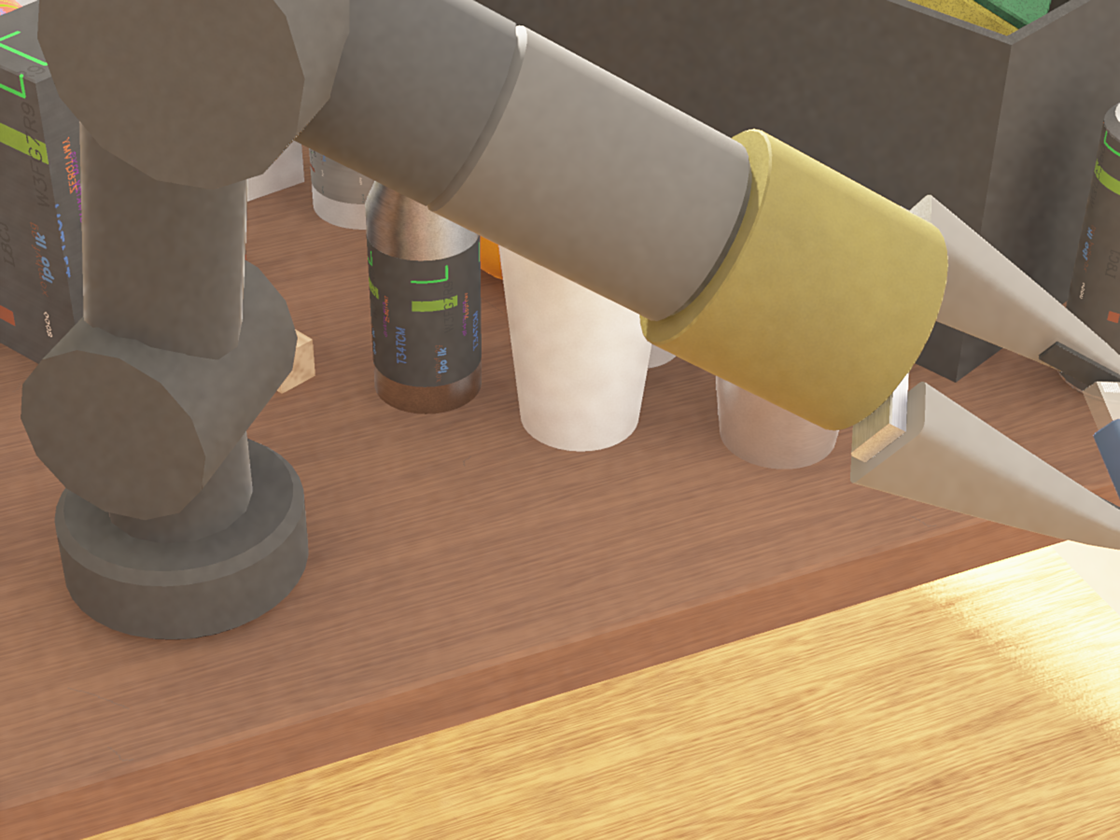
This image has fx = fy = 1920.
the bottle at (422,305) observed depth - 83.1 cm.
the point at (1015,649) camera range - 169.5 cm.
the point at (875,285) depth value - 54.3 cm.
